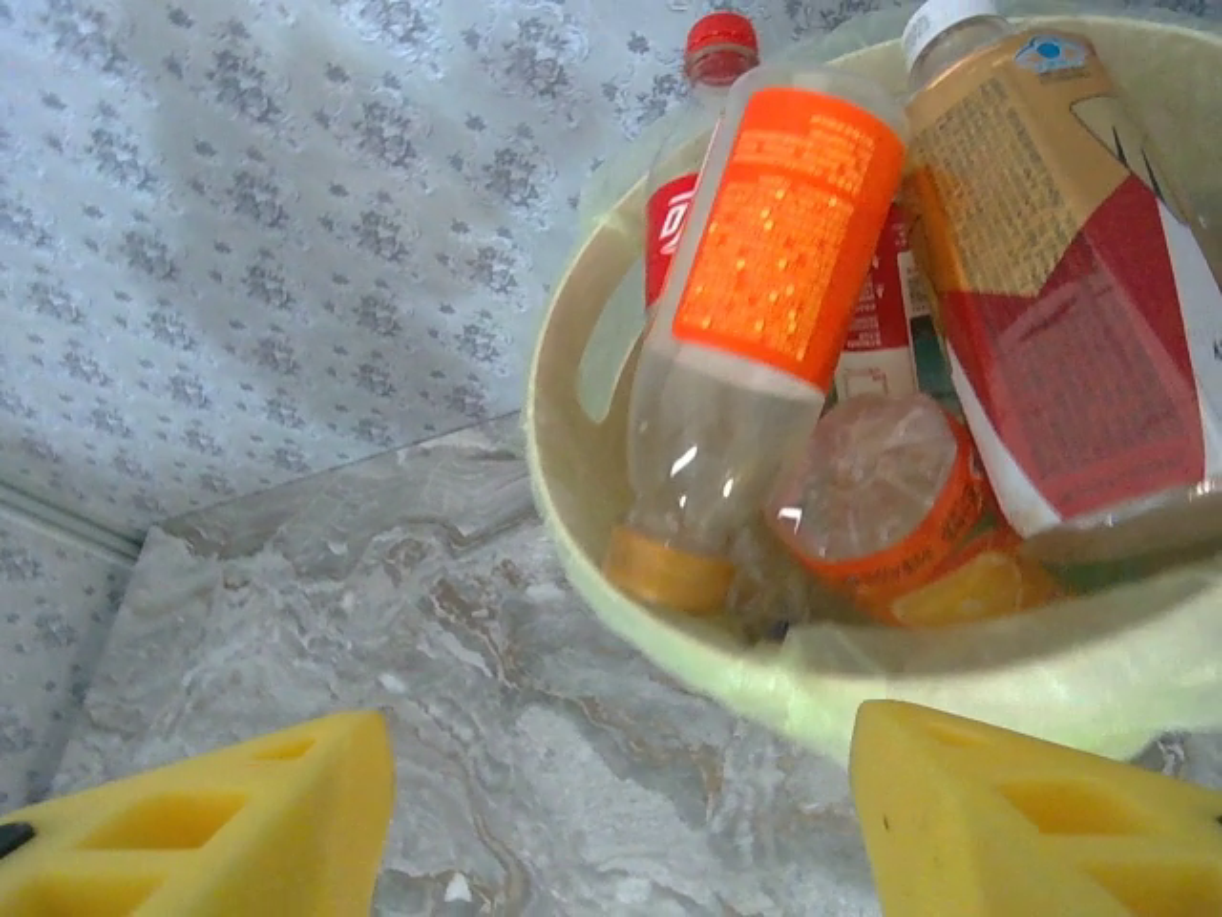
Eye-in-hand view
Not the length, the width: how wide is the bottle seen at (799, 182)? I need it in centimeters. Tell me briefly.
I'd put it at 5.4 cm.
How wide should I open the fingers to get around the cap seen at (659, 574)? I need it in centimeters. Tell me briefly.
About 1.7 cm, judging by the image.
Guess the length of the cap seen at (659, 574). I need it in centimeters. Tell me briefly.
My estimate is 3.7 cm.
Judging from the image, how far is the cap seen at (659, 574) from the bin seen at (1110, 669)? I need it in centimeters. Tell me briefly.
About 10.9 cm, straight-line.
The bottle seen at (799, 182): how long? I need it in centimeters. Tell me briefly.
About 15.7 cm.
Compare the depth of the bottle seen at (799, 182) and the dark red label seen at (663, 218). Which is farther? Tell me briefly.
The dark red label is farther.
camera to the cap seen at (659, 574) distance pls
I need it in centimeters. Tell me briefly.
21.4 cm.
